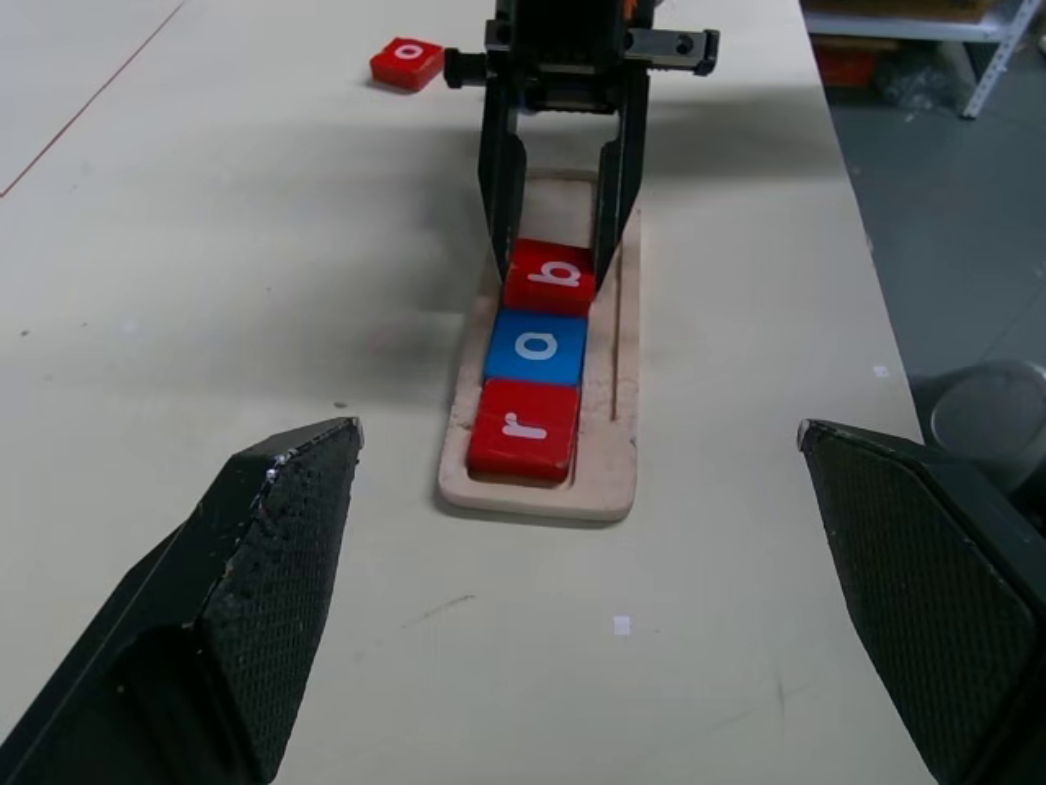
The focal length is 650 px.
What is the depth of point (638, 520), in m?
0.188
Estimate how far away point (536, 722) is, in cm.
15.6
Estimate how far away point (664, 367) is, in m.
0.221
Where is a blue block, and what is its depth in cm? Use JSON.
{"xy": [535, 347], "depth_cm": 21.5}
